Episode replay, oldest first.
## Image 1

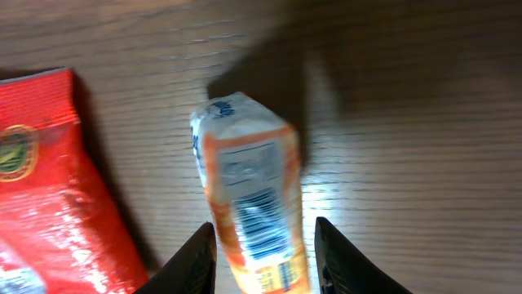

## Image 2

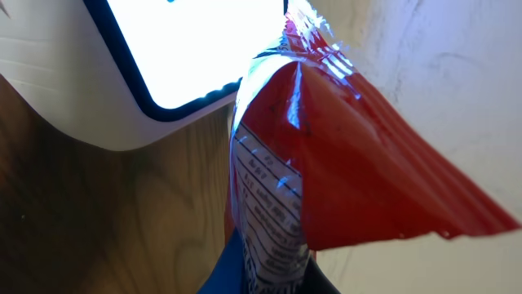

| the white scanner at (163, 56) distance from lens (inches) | 4.3 |
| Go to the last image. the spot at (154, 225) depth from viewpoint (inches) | 9.6 |
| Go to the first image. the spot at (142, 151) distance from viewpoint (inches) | 5.6 |
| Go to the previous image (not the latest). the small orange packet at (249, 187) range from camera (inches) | 3.3 |
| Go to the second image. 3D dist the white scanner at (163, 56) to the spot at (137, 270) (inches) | 8.6 |
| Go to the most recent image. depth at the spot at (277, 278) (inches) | 2.5 |
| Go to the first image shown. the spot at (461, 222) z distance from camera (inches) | 5.1 |
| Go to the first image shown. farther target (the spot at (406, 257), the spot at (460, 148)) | spot at (406, 257) |
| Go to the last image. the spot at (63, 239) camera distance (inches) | 6.8 |
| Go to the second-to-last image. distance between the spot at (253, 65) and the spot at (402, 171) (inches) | 3.3 |
